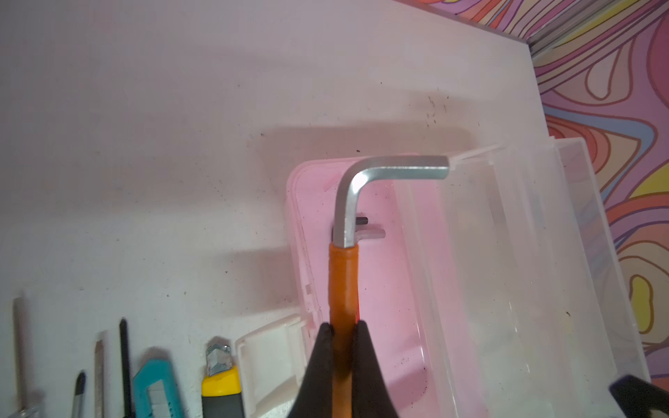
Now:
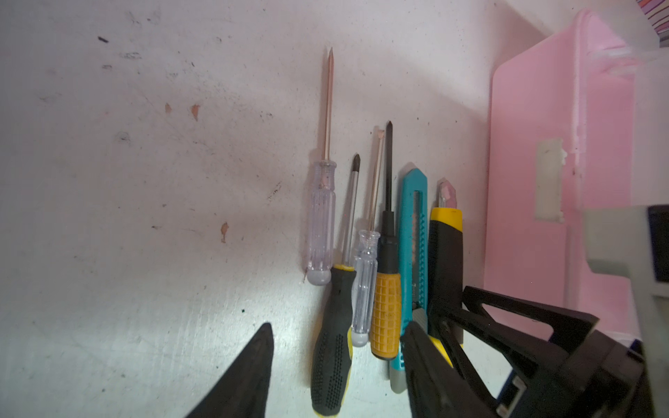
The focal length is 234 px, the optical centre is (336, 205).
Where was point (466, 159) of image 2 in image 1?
[251, 301]
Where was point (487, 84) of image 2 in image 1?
[267, 214]
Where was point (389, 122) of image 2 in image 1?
[125, 320]
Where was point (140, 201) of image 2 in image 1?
out of view
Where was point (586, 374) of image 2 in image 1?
out of view
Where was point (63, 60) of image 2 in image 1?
out of view
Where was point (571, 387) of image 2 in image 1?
out of view
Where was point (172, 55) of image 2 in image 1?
out of view
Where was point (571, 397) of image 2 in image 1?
out of view
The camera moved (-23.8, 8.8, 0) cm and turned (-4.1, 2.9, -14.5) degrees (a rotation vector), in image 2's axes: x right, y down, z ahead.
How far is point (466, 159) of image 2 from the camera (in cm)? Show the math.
Match in image 1: (251, 301)
Lens distortion: small
With the camera's turn undone = (251, 301) rotated by (4.1, -2.9, 14.5) degrees = (220, 259)
Disparity in x = 220 - 466 = -246 px
Pixels from centre = 220 - 336 = -116 px
Depth = (focal length * move right - pixels from centre * move ahead) / disparity = (234 * (-23.8) - (-116) * 0) / (-246) = (-5569.2 - 0) / (-246) = -5569.2 / (-246) = 22.6 cm
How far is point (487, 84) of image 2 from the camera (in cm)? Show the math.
Match in image 1: (267, 214)
Lens distortion: small, but non-square pixels can throw off triangulation
Depth by eye ~ 24.1 cm
